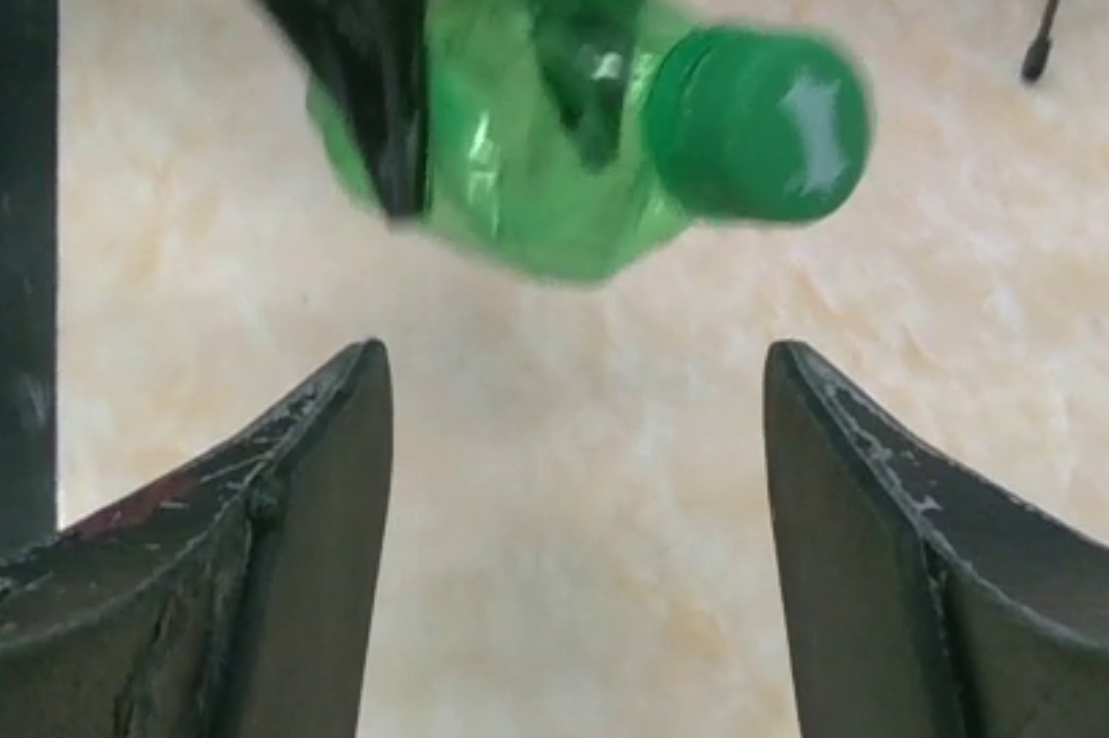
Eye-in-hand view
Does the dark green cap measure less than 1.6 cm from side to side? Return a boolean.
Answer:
false
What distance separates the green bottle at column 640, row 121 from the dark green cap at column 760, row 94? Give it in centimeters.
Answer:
roughly 3.0 cm
